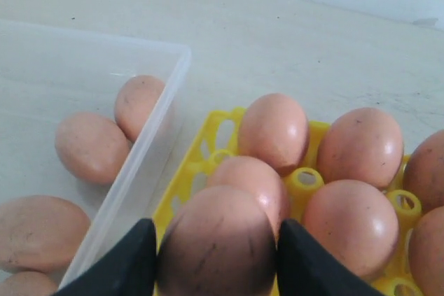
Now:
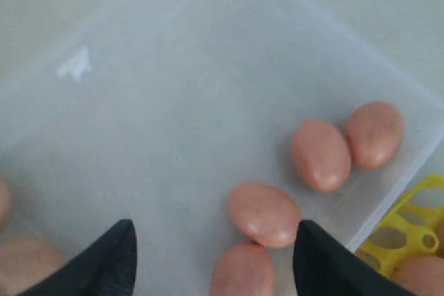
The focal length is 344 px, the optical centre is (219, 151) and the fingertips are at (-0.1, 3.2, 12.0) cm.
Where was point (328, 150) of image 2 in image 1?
[92, 134]
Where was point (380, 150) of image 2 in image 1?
[143, 108]
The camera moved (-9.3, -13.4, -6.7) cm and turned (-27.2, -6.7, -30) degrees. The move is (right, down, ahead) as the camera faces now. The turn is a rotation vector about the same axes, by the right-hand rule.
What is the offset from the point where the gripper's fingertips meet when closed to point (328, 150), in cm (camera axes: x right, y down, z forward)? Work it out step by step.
Same point in image 1: (92, 134)
Lens distortion: small
With the camera's turn undone = (92, 134) rotated by (27.2, 6.7, 30) degrees = (191, -102)
Parallax in y = -102 - 150 = -252 px
Pixels from centre = -102 - 151 = -253 px
Depth = (focal length × move down - pixels from centre × move ahead) / parallax = (344 × (-13.4) - (-253) × (-6.7)) / (-252) = (-4609.6 - 1695.1) / (-252) = -6304.7 / (-252) = 25.0 cm
Right of the camera = (x - centre x) × depth / focal length = (328 - 219) × 25.0 / 344 = 7.9 cm
Down from the camera = (y - centre y) × depth / focal length = (150 - 151) × 25.0 / 344 = -0.1 cm
Offset = (right, down, depth) - fingertips = (7.9, -0.1, 25.0) - (-0.1, 3.2, 12.0) = (8.0, -3.3, 13.0) cm
Between the fingers? no
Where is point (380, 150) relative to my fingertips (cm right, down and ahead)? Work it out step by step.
Same point in image 1: (143, 108)
Lens distortion: small
With the camera's turn undone = (143, 108) rotated by (27.2, 6.7, 30) degrees = (258, -105)
Parallax in y = -105 - 150 = -255 px
Pixels from centre = -105 - 151 = -256 px
Depth = (focal length × move down - pixels from centre × move ahead) / parallax = (344 × (-13.4) - (-256) × (-6.7)) / (-255) = (-4609.6 - 1715.2) / (-255) = -6324.8 / (-255) = 24.8 cm
Right of the camera = (x - centre x) × depth / focal length = (380 - 219) × 24.8 / 344 = 11.6 cm
Down from the camera = (y - centre y) × depth / focal length = (150 - 151) × 24.8 / 344 = -0.1 cm
Offset = (right, down, depth) - fingertips = (11.6, -0.1, 24.8) - (-0.1, 3.2, 12.0) = (11.7, -3.3, 12.8) cm
Between the fingers? no
